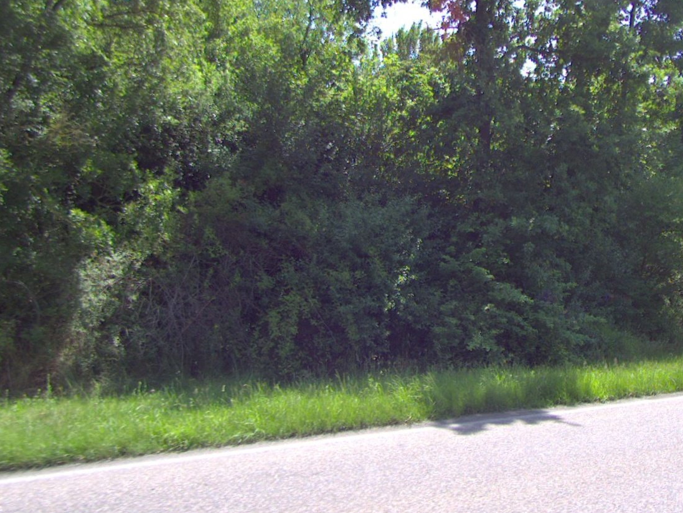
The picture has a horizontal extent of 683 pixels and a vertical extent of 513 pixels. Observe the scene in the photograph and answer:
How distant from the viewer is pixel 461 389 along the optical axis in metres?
7.25

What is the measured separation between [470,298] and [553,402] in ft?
14.3

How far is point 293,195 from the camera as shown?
1299 centimetres

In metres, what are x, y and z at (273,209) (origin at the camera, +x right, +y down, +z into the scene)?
(-1.26, -0.84, 11.40)

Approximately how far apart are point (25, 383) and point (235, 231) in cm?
413

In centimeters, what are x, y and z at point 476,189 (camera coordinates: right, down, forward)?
(315, -149, 1420)

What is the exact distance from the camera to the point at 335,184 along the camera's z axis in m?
14.1

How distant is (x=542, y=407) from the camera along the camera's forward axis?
735 cm

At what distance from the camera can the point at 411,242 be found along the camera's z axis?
506 inches

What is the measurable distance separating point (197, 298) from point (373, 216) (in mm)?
3460

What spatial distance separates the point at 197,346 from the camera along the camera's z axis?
10.1 meters

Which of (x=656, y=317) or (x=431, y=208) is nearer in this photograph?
(x=431, y=208)

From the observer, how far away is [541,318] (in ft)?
37.6

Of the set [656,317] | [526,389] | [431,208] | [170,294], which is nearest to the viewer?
[526,389]

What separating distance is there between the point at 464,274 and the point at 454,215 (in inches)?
64.6

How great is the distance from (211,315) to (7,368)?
10.1 feet

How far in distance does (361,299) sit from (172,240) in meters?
3.88

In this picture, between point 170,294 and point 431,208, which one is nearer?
point 170,294

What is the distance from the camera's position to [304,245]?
11.6 m

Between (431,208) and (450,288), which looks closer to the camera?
(450,288)

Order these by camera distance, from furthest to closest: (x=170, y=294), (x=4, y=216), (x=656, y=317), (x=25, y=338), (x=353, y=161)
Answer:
(x=656, y=317) > (x=353, y=161) > (x=170, y=294) > (x=4, y=216) > (x=25, y=338)

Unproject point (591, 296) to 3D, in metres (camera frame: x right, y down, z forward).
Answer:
(6.30, 0.96, 15.23)

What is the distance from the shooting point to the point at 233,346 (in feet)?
35.1
